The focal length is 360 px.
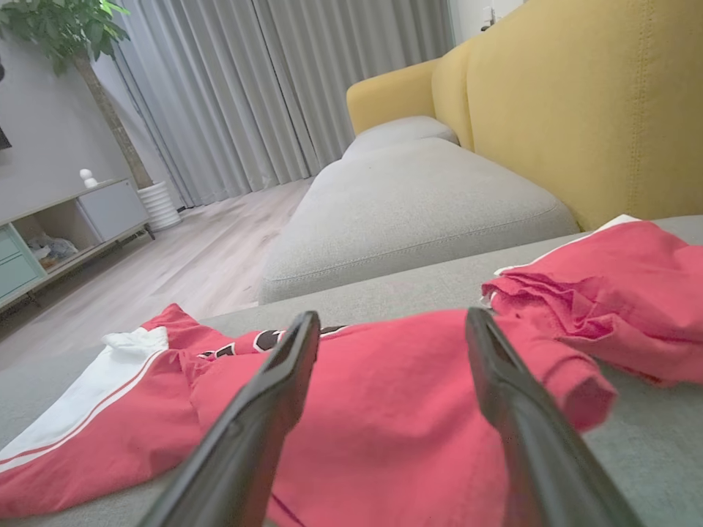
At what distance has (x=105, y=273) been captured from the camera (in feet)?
8.013

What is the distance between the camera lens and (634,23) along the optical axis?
15.87 inches

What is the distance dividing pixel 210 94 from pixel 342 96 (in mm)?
1209

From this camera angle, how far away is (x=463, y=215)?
583 millimetres

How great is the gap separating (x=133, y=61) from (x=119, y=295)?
2623mm

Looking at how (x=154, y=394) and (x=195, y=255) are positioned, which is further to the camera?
(x=195, y=255)

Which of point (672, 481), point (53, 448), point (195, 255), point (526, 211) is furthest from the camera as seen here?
point (195, 255)

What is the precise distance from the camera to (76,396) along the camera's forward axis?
0.300 meters

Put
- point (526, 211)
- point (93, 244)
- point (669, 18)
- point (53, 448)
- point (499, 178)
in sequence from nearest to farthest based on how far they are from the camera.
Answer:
1. point (53, 448)
2. point (669, 18)
3. point (526, 211)
4. point (499, 178)
5. point (93, 244)

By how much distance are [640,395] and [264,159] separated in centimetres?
385.5

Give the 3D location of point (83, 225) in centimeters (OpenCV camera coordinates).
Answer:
(-169.5, -23.9, 245.6)

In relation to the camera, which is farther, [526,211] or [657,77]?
[526,211]

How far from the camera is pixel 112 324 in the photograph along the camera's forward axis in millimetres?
1590

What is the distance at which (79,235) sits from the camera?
2.487 meters

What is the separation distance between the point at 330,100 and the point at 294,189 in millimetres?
905

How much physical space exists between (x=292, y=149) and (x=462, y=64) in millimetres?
2459

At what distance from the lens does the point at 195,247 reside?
2362mm

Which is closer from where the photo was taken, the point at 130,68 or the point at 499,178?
the point at 499,178

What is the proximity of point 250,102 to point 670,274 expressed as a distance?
380.8 cm

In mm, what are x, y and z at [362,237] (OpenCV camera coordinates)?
(19, -43, 614)

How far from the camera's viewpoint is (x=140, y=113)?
3668mm

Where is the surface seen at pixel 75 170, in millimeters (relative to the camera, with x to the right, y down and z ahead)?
(-1999, -667, 2827)

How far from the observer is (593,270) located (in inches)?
8.55
